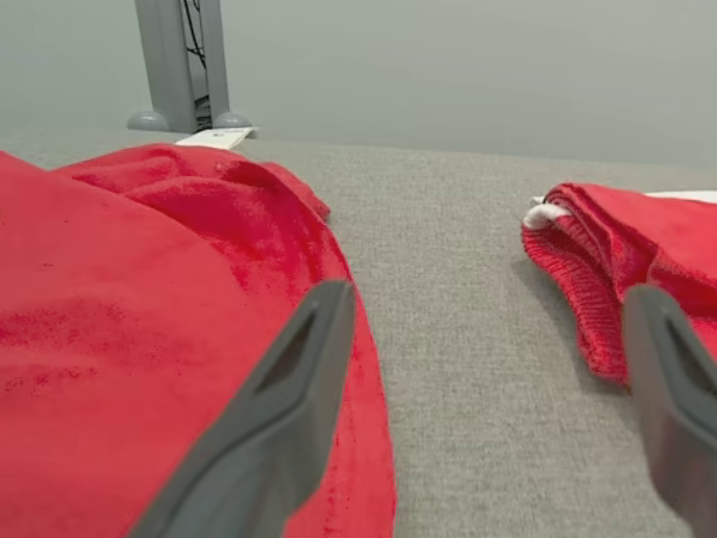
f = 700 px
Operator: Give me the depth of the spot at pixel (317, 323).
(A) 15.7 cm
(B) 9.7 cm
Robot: B
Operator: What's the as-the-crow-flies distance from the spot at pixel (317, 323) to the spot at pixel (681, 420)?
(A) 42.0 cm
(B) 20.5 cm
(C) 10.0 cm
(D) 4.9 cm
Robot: D
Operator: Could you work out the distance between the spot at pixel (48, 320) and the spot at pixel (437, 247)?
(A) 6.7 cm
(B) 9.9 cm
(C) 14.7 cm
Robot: C
